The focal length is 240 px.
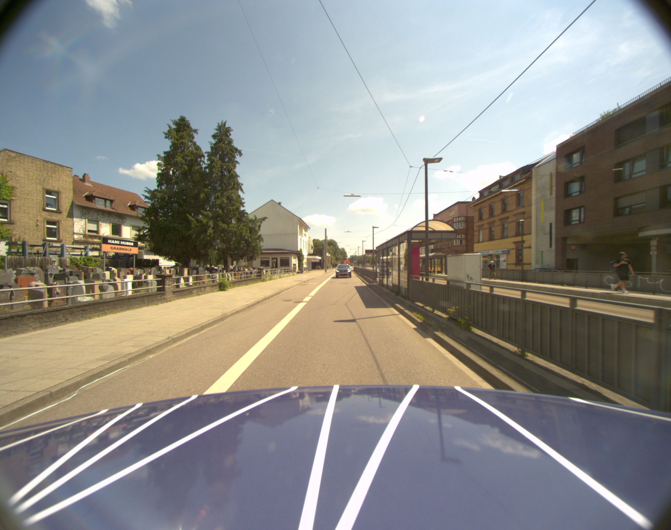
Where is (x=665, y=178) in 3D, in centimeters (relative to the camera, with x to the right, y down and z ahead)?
(2366, -639, 1698)

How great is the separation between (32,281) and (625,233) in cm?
4183

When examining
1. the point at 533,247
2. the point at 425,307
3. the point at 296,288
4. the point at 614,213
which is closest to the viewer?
the point at 425,307

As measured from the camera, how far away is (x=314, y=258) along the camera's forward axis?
63.1 m

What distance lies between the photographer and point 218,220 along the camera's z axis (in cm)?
2100

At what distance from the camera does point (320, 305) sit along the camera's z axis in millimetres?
9661

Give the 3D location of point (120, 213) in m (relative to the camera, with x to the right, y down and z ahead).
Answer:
(-27.66, -6.92, 30.08)

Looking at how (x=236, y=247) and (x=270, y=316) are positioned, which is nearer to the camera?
(x=270, y=316)

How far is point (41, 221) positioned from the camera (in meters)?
23.5

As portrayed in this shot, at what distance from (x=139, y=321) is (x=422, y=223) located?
9385 millimetres

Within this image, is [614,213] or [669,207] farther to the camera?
[614,213]

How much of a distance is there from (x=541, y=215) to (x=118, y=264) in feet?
147

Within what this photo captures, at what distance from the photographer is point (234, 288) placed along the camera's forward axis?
47.2 ft

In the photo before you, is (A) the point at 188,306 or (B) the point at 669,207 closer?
(A) the point at 188,306

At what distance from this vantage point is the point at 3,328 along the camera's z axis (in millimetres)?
4513

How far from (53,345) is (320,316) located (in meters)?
5.92

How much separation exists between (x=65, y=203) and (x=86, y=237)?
3796 mm

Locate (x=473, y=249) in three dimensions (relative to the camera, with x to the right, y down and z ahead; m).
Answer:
(27.88, -3.64, 48.22)

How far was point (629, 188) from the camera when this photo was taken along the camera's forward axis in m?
19.1

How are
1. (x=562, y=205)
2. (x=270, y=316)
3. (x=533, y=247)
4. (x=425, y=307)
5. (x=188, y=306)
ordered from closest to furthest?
(x=425, y=307), (x=270, y=316), (x=188, y=306), (x=562, y=205), (x=533, y=247)

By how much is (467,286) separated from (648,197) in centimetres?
2542

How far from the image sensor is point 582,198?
902 inches

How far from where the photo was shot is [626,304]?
30.6 ft
